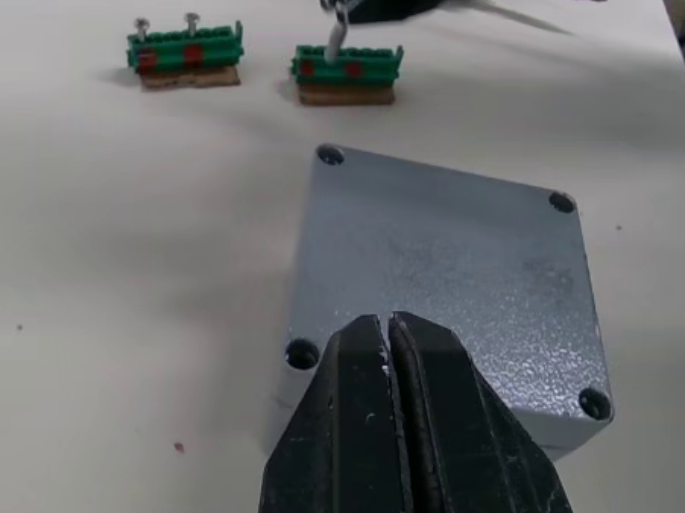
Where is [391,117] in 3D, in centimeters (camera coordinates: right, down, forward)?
(2.2, -6.1, 27.0)

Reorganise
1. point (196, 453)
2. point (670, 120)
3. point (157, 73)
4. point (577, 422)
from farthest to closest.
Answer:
point (670, 120), point (157, 73), point (196, 453), point (577, 422)

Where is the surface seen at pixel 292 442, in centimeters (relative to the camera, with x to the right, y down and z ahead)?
(-0.6, 2.1, 6.7)

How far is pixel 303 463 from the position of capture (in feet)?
0.210

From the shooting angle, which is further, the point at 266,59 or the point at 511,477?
the point at 266,59

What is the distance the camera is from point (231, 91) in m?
0.262

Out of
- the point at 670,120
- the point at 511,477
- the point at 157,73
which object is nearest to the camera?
the point at 511,477

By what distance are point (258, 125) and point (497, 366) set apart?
0.524 feet

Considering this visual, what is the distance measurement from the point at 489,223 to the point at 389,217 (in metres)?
0.027

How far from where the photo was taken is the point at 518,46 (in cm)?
32.8

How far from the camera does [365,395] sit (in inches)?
2.77

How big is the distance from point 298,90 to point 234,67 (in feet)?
0.098

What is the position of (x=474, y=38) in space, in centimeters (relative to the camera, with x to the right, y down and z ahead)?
(7.0, -11.5, 32.4)

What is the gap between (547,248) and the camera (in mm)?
158

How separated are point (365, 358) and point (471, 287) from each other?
7.3 cm

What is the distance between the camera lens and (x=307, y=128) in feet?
0.840

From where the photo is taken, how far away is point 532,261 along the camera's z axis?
154mm

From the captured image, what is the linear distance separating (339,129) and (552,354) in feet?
0.499

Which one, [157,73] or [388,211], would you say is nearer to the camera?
[388,211]

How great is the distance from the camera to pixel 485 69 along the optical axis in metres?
0.308

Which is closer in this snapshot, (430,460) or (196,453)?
(430,460)

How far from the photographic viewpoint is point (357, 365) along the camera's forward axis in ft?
0.248
